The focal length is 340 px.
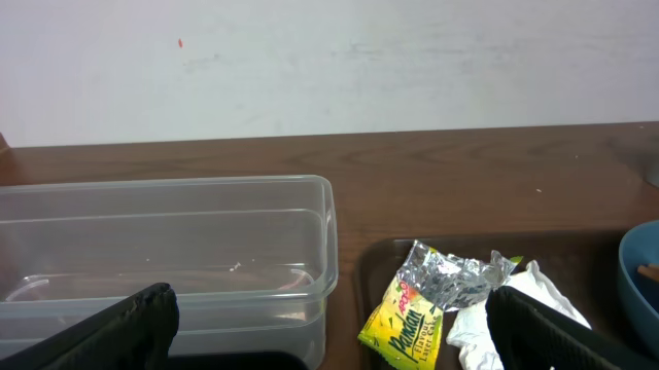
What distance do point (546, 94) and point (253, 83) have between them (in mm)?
517

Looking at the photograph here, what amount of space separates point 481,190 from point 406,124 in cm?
21.9

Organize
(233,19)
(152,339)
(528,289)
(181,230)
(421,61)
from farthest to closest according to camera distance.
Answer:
(421,61), (233,19), (181,230), (528,289), (152,339)

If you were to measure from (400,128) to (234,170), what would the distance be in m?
0.304

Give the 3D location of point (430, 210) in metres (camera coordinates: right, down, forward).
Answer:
(0.120, 0.030, 0.405)

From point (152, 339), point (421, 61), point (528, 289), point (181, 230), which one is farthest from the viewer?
point (421, 61)

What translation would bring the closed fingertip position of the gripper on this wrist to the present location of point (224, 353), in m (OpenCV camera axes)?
(-0.077, 0.088, 0.147)

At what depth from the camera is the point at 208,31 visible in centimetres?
52.0

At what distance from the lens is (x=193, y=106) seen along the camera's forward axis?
0.578 m

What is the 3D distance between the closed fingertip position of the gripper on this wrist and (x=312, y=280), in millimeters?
229

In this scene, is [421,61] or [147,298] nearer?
[147,298]

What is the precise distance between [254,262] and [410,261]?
0.152 meters

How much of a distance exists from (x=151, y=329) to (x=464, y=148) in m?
0.539

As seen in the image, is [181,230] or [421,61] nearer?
[181,230]

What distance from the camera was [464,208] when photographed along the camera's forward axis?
0.407 meters

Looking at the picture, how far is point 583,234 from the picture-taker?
349 mm

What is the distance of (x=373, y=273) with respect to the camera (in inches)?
12.57

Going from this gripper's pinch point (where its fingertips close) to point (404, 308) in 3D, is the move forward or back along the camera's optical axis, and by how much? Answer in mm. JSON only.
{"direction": "forward", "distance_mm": 169}

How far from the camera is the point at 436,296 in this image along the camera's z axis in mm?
278

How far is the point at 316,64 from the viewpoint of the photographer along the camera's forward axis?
551 millimetres

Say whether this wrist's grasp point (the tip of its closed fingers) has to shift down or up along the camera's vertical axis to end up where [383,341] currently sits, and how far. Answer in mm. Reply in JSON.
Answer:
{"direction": "down", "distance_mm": 75}

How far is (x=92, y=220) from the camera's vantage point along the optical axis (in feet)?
0.983

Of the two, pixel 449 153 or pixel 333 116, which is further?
pixel 333 116

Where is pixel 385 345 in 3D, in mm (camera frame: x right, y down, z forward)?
(37, 111, 229)

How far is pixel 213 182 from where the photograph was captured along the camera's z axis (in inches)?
11.47

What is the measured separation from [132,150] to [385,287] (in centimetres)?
51.0

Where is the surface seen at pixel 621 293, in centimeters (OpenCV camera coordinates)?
(21.8, 8.1, 24.9)
